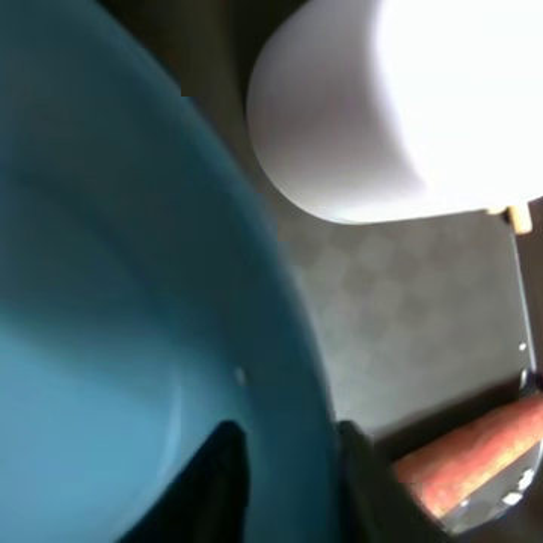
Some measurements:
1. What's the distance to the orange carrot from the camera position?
About 6.9 in
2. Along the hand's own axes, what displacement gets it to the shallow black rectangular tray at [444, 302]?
Right by 2.5 in / down by 0.8 in / forward by 3.6 in
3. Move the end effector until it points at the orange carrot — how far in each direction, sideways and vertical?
Right by 2.3 in / down by 2.8 in
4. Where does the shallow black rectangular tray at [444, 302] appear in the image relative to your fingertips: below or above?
Above
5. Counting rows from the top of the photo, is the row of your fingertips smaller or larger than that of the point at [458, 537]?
Smaller
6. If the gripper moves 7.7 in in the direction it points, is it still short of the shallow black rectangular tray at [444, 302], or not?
No
